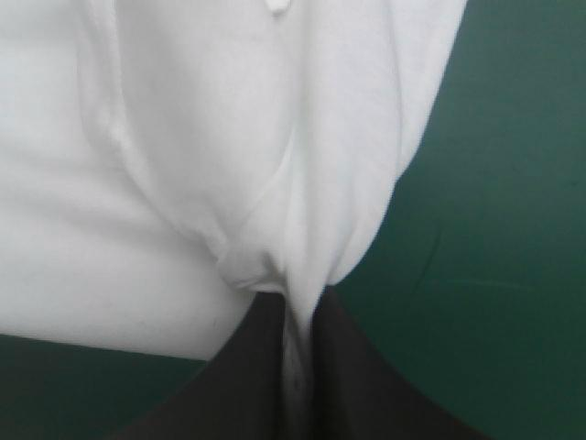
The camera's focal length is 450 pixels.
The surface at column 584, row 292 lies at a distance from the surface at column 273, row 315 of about sixteen centimetres.
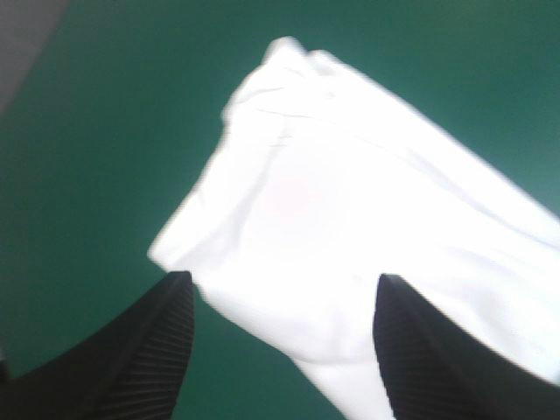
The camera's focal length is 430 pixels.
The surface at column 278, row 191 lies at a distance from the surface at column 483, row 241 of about fifteen centimetres.
